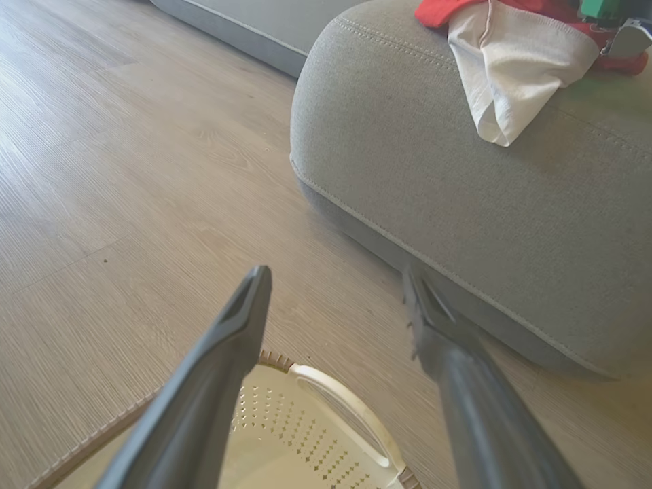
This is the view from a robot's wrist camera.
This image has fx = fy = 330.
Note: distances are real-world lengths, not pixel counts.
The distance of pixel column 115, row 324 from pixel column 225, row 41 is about 102.2 cm.
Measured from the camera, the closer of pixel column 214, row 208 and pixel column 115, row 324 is pixel column 115, row 324.
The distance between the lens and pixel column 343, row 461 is 29.4 cm.
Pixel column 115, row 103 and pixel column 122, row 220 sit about 41.2 cm from each other.
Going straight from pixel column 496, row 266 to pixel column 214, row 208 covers 47.7 cm.
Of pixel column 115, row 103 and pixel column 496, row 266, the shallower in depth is pixel column 496, row 266.
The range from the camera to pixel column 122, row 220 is 56.4 cm.
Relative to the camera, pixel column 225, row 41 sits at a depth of 109.8 cm.
